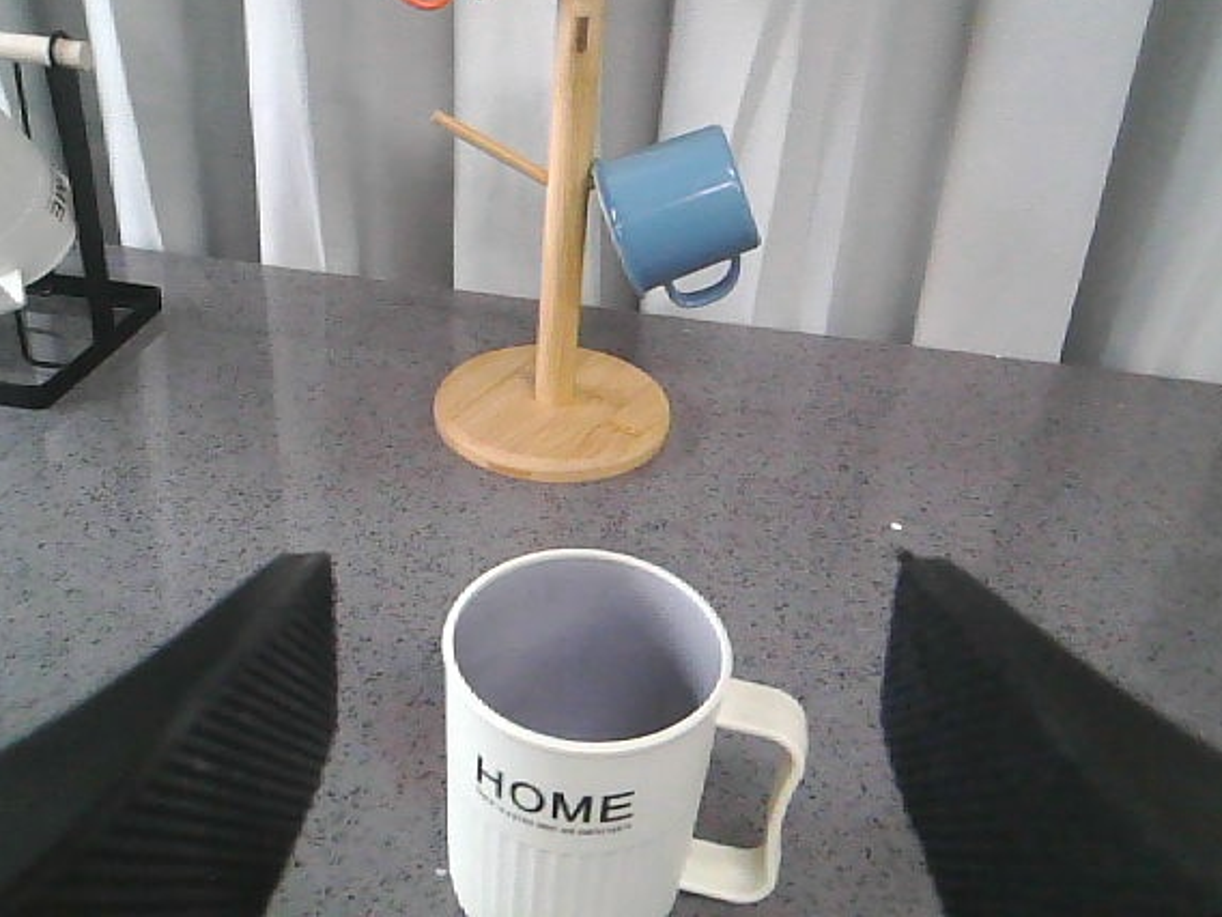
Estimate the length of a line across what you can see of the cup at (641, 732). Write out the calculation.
True size ~ 10.3 cm
Edge pixels: (446, 732), (807, 732)
Apparent size = 807 - 446 = 361 px
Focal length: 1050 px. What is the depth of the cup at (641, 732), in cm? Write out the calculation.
Depth = focal length * true size / apparent size = 1050 * 10.3 / 361 = 30.0 cm
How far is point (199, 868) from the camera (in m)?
0.09
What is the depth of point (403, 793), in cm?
37.1
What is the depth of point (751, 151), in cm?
66.2
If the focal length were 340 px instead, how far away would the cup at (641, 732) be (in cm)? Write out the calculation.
Depth = focal length * true size / apparent size = 340 * 10.3 / 361 = 9.7 cm
